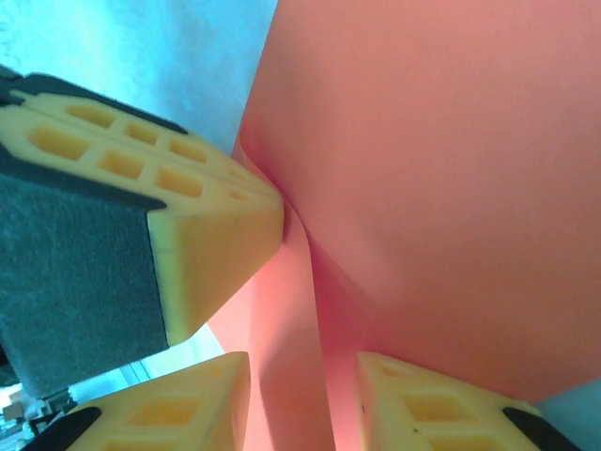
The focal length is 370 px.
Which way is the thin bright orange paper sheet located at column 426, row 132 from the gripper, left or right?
right
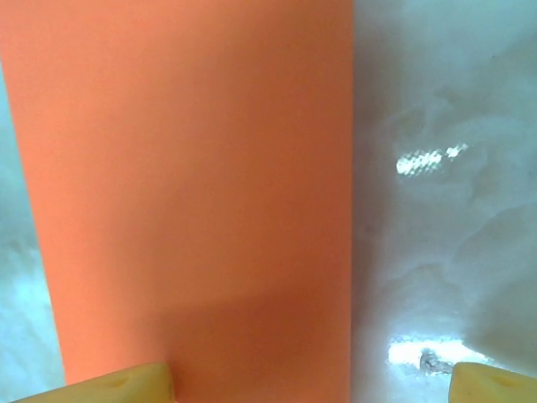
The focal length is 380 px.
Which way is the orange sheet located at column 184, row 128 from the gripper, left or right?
left
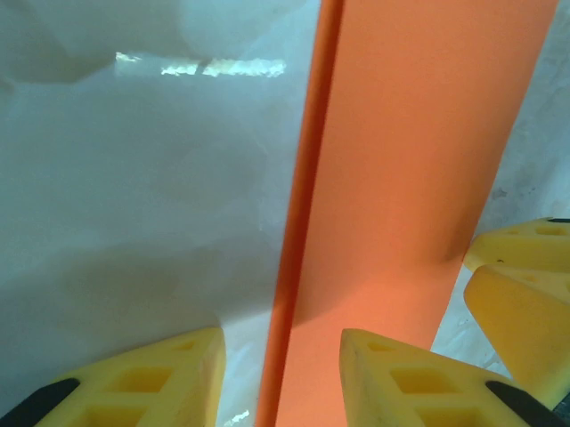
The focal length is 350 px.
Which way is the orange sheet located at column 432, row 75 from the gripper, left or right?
right
